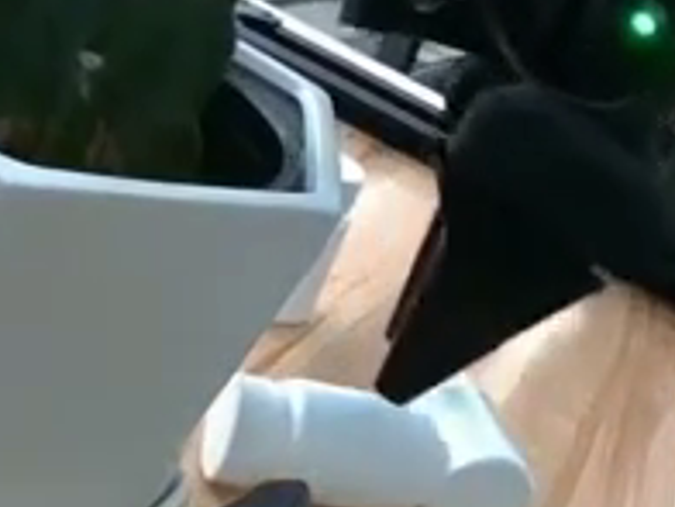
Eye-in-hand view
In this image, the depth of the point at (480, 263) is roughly 32.1 cm.
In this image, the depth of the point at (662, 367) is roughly 60.9 cm.
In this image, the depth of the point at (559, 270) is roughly 31.0 cm.
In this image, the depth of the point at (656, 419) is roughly 54.8 cm.
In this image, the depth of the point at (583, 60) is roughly 32.8 cm.
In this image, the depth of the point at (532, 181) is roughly 27.2 cm.
